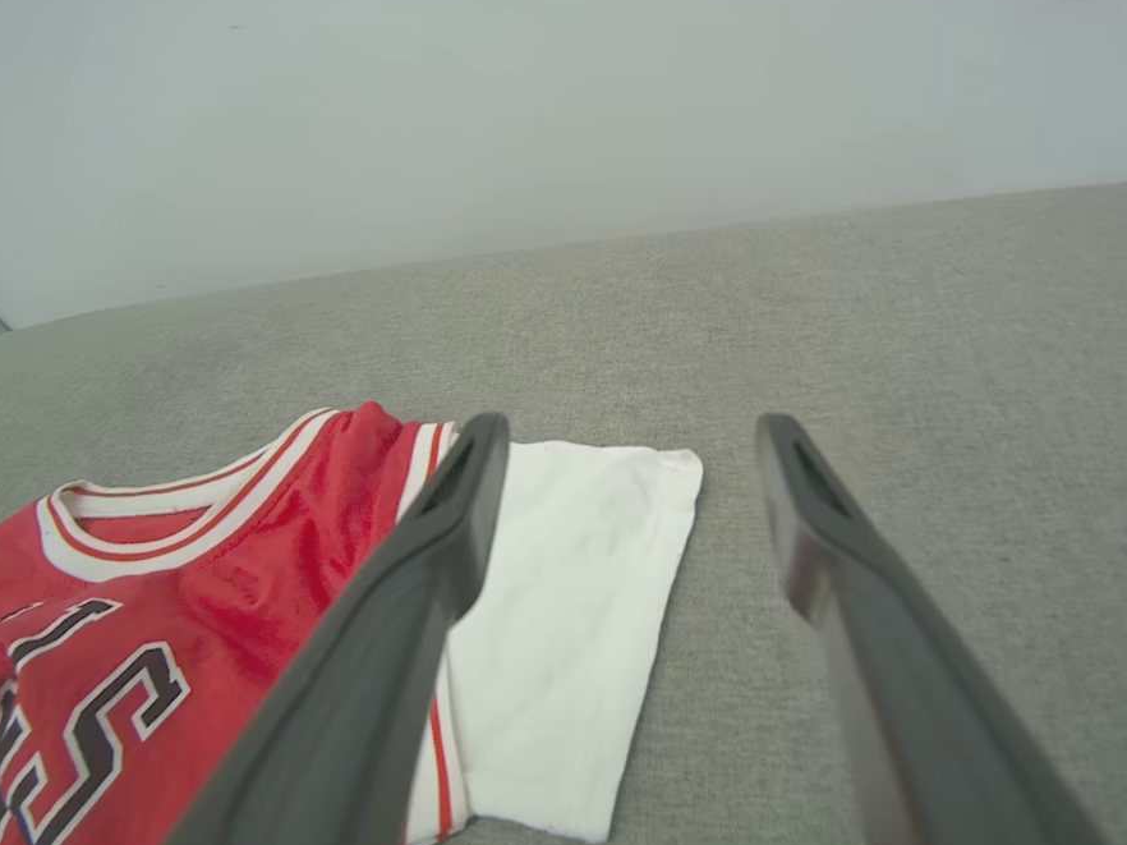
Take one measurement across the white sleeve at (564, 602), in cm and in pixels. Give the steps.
Actual span ≈ 13.6 cm
Opposite edges: (506, 819), (606, 447)
Span in pixels = sqrt((606 - 506)^2 + (819 - 447)^2) = 385 px
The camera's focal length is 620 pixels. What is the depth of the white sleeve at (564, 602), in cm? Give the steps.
Depth = focal length * actual span / span in pixels = 620 * 13.6 / 385 = 21.9 cm
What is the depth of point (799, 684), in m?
0.192
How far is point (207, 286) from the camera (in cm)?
70.2
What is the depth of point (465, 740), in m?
0.198
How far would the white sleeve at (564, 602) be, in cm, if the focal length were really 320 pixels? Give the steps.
Depth = focal length * actual span / span in pixels = 320 * 13.6 / 385 = 11.3 cm
